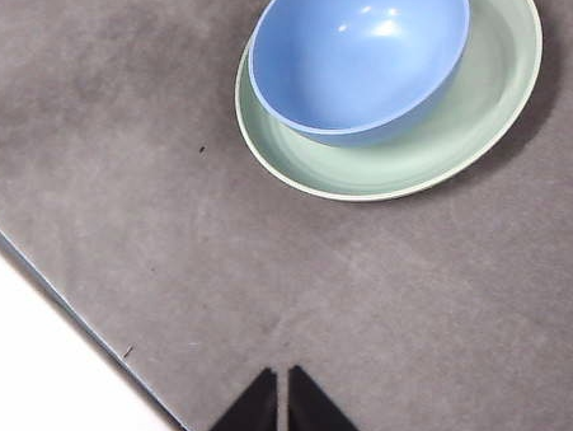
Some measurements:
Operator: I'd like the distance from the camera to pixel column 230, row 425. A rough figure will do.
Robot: 9 centimeters.
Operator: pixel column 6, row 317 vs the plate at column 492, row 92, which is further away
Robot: Pixel column 6, row 317.
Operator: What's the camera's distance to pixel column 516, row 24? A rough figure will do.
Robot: 37 centimeters.
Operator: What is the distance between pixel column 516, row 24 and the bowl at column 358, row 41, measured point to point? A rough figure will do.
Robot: 10 centimeters.
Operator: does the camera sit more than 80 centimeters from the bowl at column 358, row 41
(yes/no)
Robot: No.
